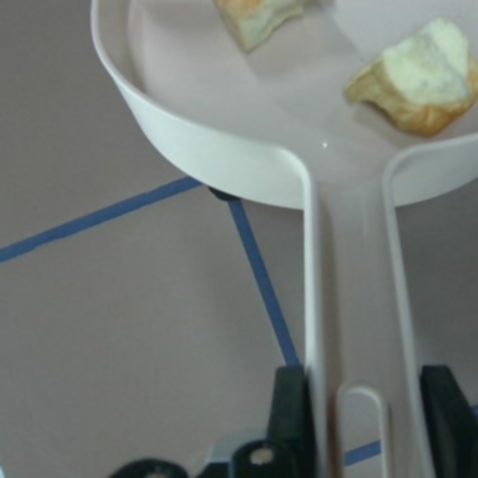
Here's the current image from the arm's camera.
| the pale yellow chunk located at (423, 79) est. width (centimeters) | 5.0 |
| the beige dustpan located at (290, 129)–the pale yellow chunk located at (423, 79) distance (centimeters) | 6.3 |
